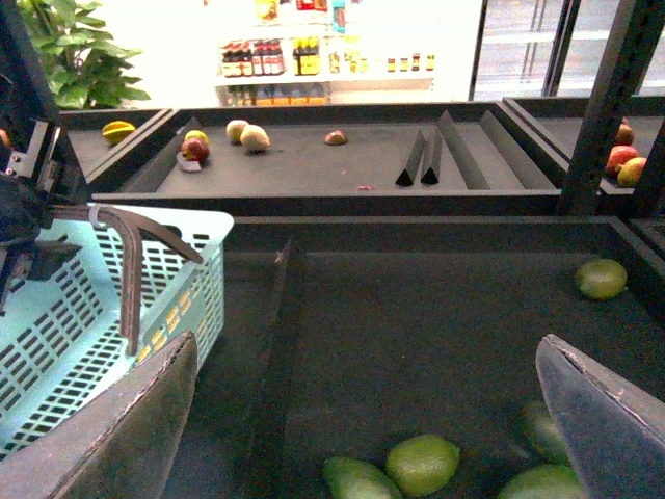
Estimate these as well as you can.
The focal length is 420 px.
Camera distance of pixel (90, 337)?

63.6 cm

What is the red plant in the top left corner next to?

The plant is green, not red; it's beside the shelves.

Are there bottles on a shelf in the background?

Yes, there are rows of bottles on a shelf at the back.

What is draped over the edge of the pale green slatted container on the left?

a brown curved strap or handle

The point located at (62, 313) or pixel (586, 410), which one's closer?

pixel (586, 410)

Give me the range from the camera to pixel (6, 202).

29.5 cm

